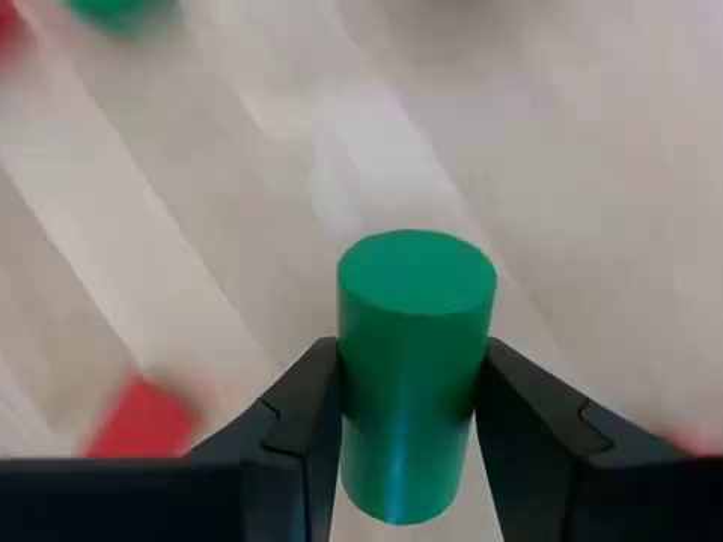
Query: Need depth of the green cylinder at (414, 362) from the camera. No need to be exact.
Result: About 82 mm
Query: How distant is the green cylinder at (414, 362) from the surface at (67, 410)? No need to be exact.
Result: About 180 mm
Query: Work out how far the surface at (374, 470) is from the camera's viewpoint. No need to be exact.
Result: About 96 mm
